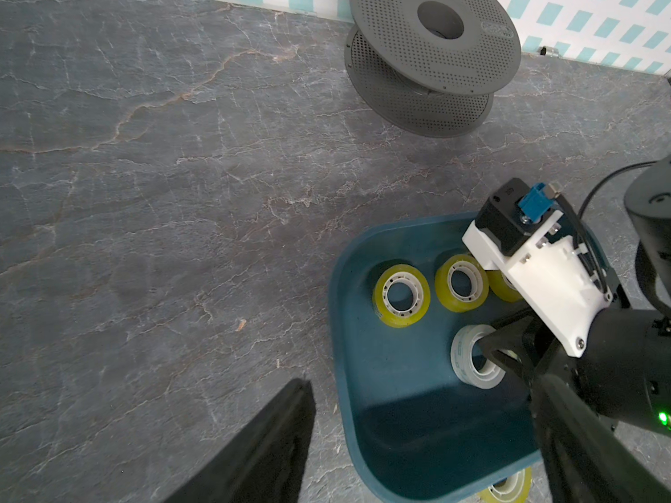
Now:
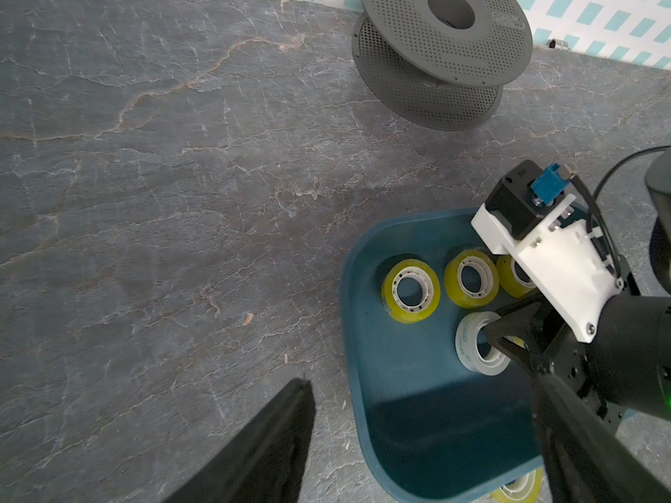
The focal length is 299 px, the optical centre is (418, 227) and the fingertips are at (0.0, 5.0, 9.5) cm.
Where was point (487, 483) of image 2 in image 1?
[473, 484]
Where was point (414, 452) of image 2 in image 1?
[404, 454]
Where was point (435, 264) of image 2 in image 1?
[425, 269]
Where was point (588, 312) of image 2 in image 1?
[577, 327]
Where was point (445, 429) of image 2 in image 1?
[435, 432]
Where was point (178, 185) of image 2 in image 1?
[173, 195]
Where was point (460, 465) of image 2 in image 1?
[448, 467]
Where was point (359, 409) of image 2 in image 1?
[347, 412]
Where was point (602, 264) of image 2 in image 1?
[589, 279]
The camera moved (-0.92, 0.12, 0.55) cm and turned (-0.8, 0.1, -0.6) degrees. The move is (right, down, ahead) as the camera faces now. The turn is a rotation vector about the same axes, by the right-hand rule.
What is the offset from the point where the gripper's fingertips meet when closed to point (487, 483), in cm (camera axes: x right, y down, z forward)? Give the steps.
Match in image 1: (473, 484)
Lens distortion: small
Corrected for the turn = (473, 484) rotated by (0.8, -0.1, 0.6) degrees = (469, 477)
Disparity in x = 469 - 487 = -18 px
Pixels from centre = 469 - 418 = 51 px
Depth = (focal length × move right - pixels from centre × move ahead) / disparity = (299 × (-0.92) - 51 × 0.55) / (-18) = (-275.08 - 28.05) / (-18) = -303.13 / (-18) = 16.8 cm
Right of the camera ≈ 3.9 cm
Down from the camera ≈ 13.5 cm
From the fingertips = (right, down, depth) - fingertips = (3.9, 13.5, 16.8) - (0.0, 5.0, 9.5) = (3.9, 8.5, 7.3) cm
Is that point where the fingertips would close? no
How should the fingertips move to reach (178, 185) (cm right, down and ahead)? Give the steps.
Match in image 1: (173, 195)
Lens distortion: small
Corrected for the turn = (173, 195) rotated by (0.8, -0.1, 0.6) degrees = (172, 188)
Disparity in x = 172 - 178 = -6 px, too small to triangulate
Depth by eye ≈ 24.2 cm
Right of the camera ≈ -19.5 cm
Down from the camera ≈ -3.1 cm
From the fingertips = (right, down, depth) - fingertips = (-19.5, -3.1, 24.2) - (0.0, 5.0, 9.5) = (-19.5, -8.1, 14.7) cm
Is that point where the fingertips would close? no
